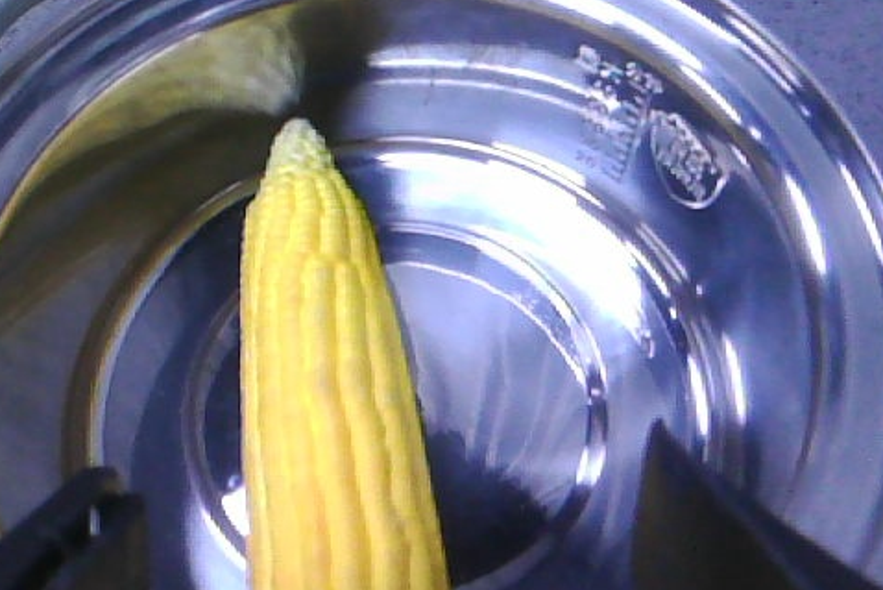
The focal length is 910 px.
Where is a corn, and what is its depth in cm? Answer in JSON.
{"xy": [348, 579], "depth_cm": 20.5}
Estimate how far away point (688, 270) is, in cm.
25.2
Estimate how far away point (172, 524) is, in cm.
26.3
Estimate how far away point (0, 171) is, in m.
0.234
